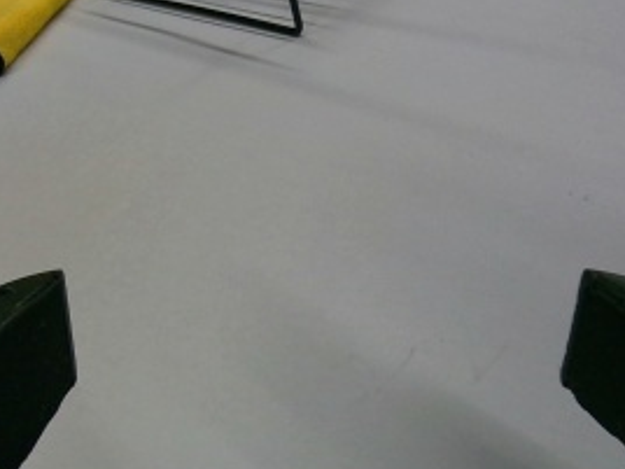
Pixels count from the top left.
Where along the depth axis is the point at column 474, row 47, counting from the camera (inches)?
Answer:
It's 9.6in away.
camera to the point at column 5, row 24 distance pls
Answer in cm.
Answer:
34.1cm, roughly.
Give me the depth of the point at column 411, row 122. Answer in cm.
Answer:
Looks like 21.6cm.
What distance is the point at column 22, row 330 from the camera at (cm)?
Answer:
Roughly 7.1cm.
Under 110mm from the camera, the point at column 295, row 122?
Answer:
No
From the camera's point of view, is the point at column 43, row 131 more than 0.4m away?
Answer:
No
